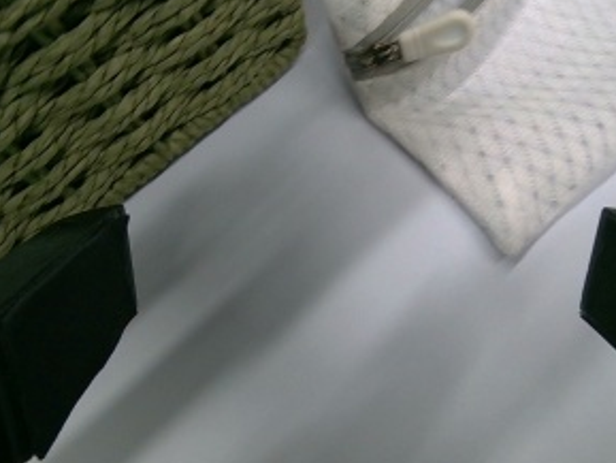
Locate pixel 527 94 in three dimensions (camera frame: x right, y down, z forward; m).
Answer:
(0.070, -0.043, 0.143)

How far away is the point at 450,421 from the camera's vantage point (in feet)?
0.40

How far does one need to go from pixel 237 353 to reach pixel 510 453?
7.7 centimetres

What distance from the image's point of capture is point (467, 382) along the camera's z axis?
12.4 centimetres

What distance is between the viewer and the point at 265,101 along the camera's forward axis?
0.15 m

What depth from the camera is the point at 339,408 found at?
0.12m

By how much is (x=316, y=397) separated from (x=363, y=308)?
2.7 centimetres

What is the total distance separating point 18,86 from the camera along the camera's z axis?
0.306 ft

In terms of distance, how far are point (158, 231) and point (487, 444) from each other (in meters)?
0.11

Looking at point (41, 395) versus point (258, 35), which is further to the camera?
point (258, 35)

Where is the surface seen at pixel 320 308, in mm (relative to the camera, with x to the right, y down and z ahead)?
(4, 22, 131)

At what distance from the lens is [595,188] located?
134 millimetres

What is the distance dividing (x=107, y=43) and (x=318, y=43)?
0.07m

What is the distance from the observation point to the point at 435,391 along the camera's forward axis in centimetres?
12.4

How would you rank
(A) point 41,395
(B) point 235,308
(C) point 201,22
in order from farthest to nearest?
(B) point 235,308 > (C) point 201,22 > (A) point 41,395

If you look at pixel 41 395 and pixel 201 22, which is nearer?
pixel 41 395

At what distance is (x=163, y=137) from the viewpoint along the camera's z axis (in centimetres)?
13.2

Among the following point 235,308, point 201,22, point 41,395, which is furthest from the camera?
point 235,308

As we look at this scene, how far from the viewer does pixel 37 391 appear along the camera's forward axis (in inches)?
2.49

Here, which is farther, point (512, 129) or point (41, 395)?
point (512, 129)

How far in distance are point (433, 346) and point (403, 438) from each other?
25 mm

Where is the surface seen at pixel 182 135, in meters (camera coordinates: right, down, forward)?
(-0.036, -0.028, 0.135)

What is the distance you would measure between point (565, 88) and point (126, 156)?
0.13 metres
